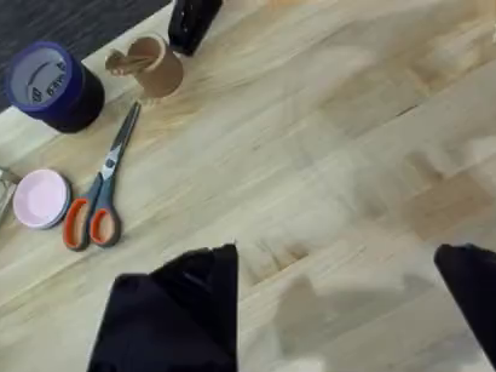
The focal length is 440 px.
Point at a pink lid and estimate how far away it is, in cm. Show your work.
Pixel: (40, 200)
Opposite edges: (41, 170), (41, 228)
Size in the image = 228 − 170 = 58 px
Real size ≈ 7.9 cm
Depth = focal length × real size ÷ size in the image = 440 × 7.9 ÷ 58 = 59.9 cm
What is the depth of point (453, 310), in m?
0.44
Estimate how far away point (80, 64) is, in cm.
56.9
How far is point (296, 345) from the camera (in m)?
0.47
